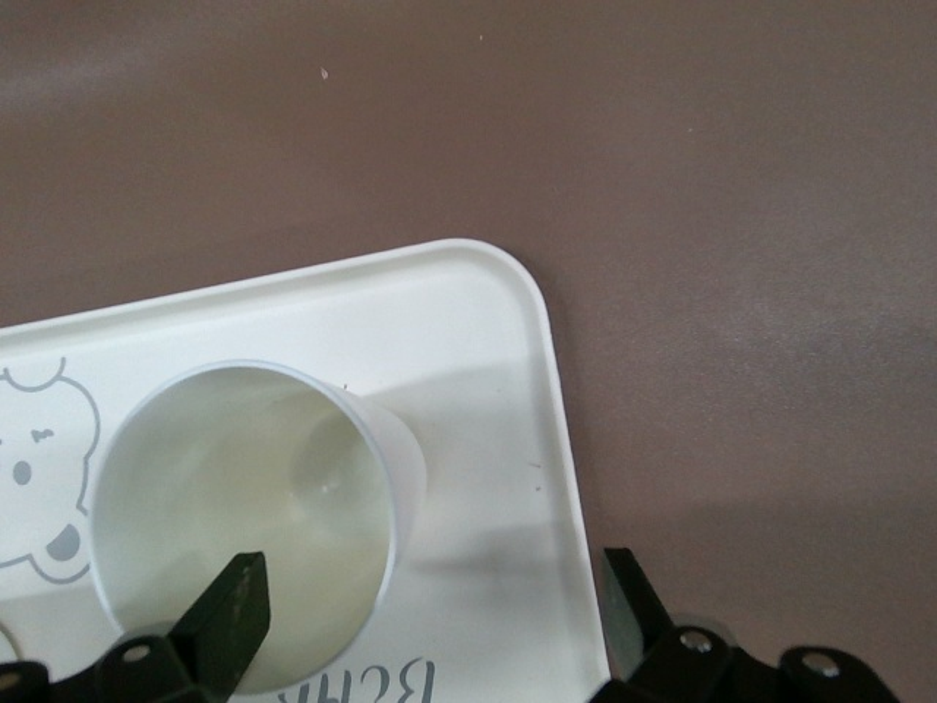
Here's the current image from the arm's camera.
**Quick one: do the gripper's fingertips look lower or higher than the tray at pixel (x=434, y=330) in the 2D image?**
Lower.

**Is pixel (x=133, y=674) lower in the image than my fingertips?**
Yes.

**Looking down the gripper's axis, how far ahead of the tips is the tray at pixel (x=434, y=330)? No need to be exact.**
2 inches.

